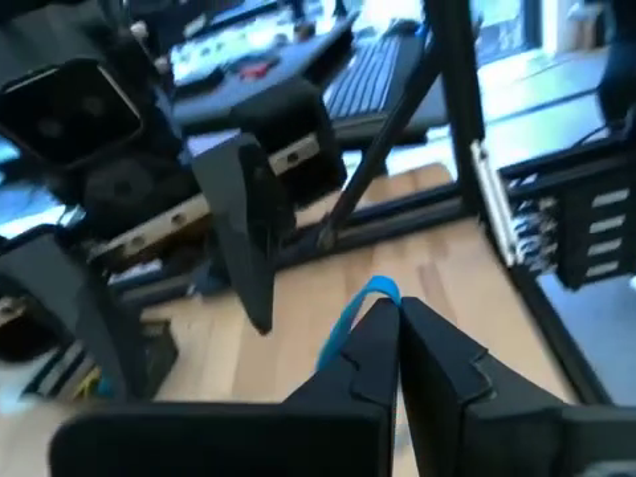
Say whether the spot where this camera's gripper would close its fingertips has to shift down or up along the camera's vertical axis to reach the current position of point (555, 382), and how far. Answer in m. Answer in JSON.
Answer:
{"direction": "down", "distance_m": 0.110}

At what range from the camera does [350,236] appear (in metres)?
0.617

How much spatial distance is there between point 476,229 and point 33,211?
141.80 inches

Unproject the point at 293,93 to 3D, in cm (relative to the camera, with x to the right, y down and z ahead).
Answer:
(-1.0, -6.3, 18.8)

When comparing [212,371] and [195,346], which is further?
[195,346]

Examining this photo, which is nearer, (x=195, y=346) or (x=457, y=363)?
(x=457, y=363)

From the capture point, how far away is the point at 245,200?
0.174 meters

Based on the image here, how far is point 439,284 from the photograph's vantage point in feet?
1.660

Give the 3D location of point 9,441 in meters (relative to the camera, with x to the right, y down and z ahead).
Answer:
(-0.371, 0.246, 0.545)

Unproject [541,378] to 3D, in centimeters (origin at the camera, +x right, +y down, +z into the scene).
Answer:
(20.5, 12.8, 37.4)

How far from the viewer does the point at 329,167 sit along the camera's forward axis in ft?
0.724

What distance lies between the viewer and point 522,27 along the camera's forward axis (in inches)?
123.48

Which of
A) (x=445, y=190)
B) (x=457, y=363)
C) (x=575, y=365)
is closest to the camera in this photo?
(x=457, y=363)

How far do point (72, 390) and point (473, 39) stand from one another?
628mm

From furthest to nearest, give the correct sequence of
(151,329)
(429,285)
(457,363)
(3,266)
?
(151,329) > (429,285) > (3,266) > (457,363)

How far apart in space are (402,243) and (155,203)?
0.435 meters

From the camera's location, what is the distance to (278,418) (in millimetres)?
35

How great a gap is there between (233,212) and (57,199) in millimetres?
84

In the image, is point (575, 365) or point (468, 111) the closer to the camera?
point (575, 365)

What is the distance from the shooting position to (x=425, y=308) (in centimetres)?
9.6

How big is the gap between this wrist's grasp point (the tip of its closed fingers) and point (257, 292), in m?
0.059

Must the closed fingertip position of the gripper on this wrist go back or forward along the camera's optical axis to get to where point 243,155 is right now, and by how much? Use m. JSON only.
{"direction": "forward", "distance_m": 0.072}

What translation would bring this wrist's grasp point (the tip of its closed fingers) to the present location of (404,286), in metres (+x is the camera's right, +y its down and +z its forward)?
(0.088, 0.040, 0.415)

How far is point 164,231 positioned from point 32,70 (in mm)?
77

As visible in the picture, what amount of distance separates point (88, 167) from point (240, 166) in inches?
2.65

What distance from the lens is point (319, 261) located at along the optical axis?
617 millimetres

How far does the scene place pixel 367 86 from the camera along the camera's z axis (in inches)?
33.95
